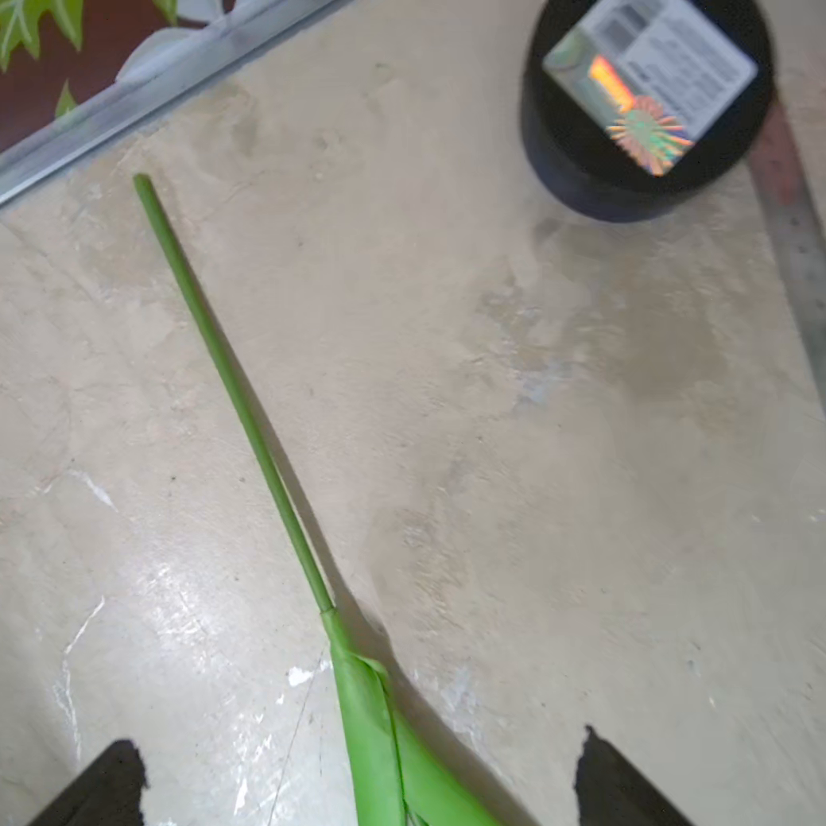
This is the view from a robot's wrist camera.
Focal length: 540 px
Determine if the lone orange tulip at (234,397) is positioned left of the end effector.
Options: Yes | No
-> Yes
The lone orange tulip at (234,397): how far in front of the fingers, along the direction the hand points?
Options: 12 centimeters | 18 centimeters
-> 12 centimeters
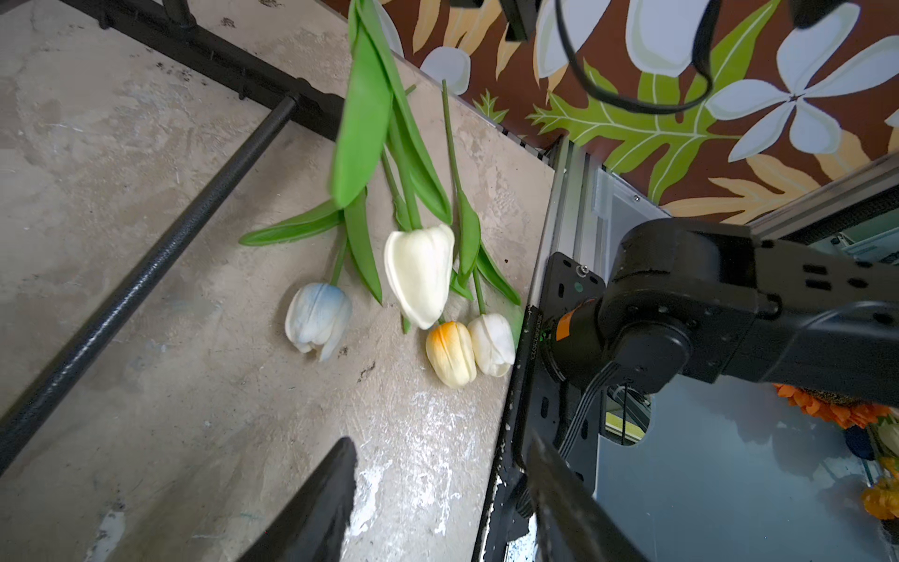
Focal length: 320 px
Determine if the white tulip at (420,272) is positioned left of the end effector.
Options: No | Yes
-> Yes
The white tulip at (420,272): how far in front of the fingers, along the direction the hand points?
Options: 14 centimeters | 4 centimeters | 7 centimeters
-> 7 centimeters
